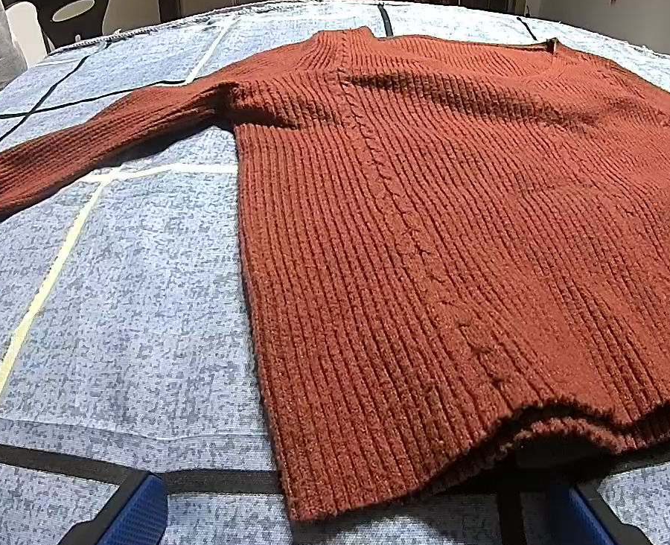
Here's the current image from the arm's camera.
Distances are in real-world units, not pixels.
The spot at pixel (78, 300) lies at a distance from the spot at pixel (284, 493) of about 4 inches.
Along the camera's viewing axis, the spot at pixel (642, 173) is 8 inches out.
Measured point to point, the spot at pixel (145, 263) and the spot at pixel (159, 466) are 3 inches apart.
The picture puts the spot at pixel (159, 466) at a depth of 4 inches.
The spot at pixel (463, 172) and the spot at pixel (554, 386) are 5 inches apart.
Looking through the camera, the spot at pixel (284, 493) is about 4 inches away.
